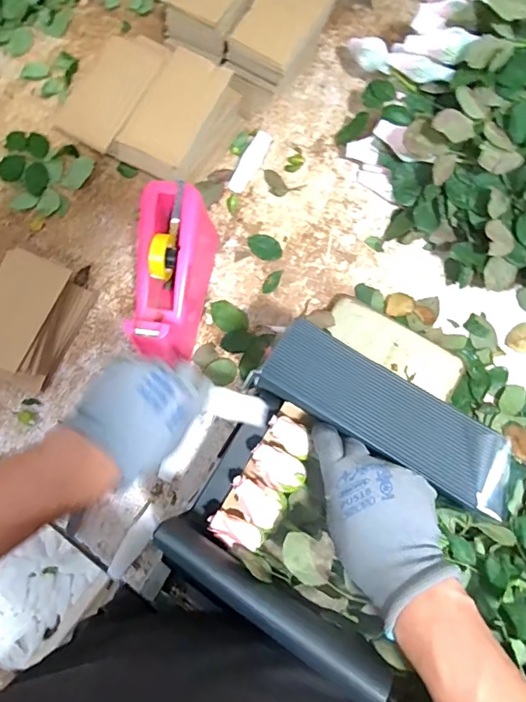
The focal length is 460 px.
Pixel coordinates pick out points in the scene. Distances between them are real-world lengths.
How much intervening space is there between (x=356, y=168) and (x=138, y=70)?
0.304m

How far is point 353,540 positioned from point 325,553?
49 mm

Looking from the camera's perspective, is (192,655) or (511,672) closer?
(511,672)

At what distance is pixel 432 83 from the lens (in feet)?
1.815

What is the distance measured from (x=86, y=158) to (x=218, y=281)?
0.252 metres

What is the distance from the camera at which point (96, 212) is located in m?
0.626

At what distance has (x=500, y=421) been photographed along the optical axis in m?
0.558

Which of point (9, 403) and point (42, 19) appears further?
point (42, 19)

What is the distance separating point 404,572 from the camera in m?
0.331

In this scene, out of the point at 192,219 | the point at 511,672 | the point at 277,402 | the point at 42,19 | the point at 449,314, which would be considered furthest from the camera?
the point at 42,19

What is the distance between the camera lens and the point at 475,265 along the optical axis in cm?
55.0

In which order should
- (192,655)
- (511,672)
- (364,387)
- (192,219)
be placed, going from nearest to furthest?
(511,672)
(192,655)
(364,387)
(192,219)

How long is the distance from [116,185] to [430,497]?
21.60 inches

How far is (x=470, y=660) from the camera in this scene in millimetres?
296

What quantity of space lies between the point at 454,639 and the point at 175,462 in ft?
1.130

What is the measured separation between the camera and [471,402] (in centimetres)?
55.6

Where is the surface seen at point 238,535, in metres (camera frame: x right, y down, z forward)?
(-0.022, 0.168, 0.422)

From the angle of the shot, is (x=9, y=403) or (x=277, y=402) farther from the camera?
(x=9, y=403)

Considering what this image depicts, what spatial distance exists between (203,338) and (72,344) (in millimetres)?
165

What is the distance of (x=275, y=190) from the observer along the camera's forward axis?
62.2 cm

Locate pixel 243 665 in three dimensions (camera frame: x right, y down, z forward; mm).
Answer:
(-15, 242, 357)

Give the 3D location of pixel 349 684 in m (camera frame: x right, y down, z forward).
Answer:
(0.063, 0.243, 0.338)

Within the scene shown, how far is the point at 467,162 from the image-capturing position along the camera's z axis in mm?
544
